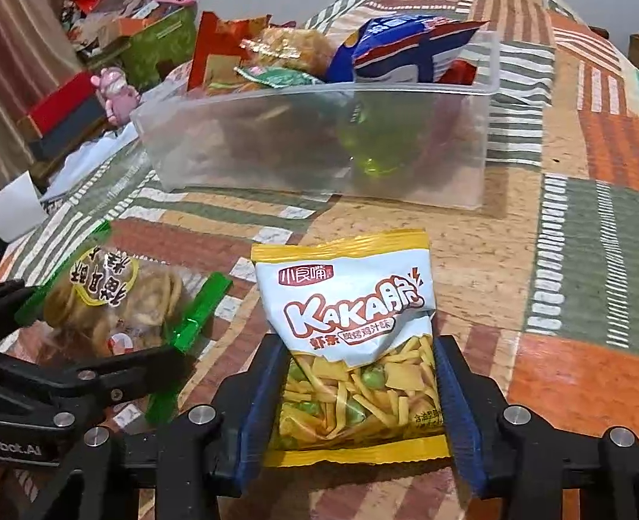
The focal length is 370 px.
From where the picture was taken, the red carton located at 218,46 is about 0.259 m away.
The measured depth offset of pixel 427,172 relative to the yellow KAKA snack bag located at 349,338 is 0.077 m.
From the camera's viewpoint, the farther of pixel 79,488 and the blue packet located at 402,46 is the blue packet located at 402,46.
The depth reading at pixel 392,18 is 0.188 m.
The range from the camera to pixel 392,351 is 0.110 m.
